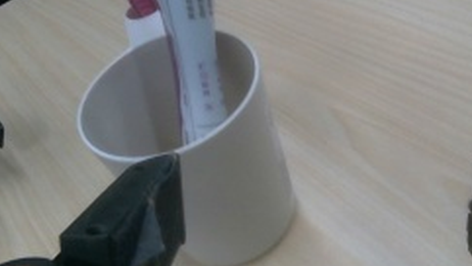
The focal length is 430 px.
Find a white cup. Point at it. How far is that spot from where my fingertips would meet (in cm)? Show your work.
Where the fingertips would meet: at (320, 175), depth ≈ 11.2 cm
White cup: at (239, 204), depth ≈ 18.5 cm
Ahead = object depth - fingertip depth = 18.5 - 11.2 = 7.3 cm
Right of the fingertips ≈ -2.9 cm
Down from the fingertips ≈ 1.7 cm
Straight-line distance = √(ahead² + right² + down²) = √(7.3² + (-2.9)² + 1.7²) = 8.0 cm
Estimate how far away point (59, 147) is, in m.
0.310
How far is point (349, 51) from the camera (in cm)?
31.5
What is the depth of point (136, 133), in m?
0.200
